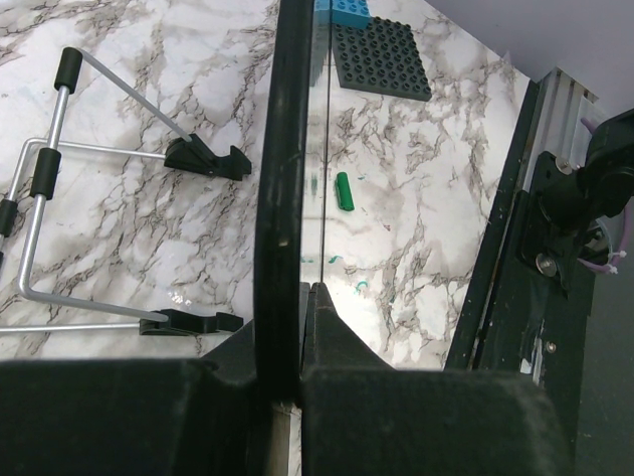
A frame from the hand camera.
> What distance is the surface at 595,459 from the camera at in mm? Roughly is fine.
384 mm.
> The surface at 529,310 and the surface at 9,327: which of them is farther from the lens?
The surface at 529,310.
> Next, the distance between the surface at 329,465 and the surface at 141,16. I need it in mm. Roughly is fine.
489 mm.
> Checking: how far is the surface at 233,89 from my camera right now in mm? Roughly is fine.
414 mm.
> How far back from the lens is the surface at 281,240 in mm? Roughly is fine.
70 mm.
